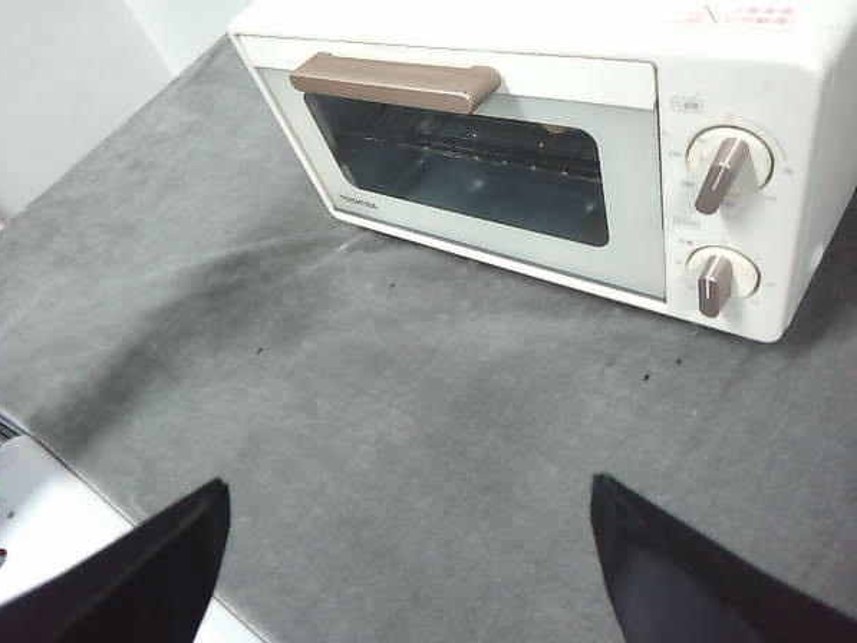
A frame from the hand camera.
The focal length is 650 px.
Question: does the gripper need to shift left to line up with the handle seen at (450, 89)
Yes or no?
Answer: No

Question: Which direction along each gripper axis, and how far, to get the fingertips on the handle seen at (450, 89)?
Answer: Right: 0.8 inches, up: 2.9 inches, forward: 9.6 inches

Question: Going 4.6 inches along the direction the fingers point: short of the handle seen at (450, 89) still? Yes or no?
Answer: Yes

